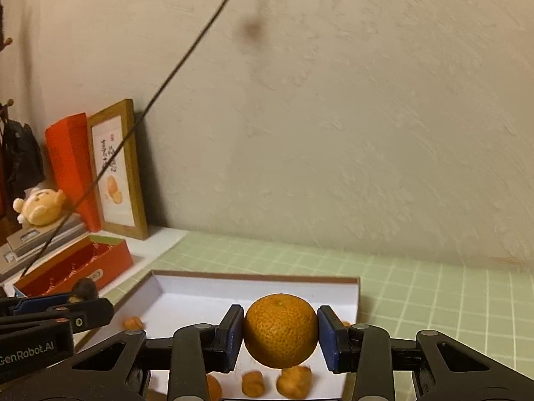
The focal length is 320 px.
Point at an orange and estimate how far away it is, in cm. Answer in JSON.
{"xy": [280, 323], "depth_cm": 12.5}
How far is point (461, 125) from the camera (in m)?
0.371
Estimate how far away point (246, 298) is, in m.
0.448
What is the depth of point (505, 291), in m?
0.359
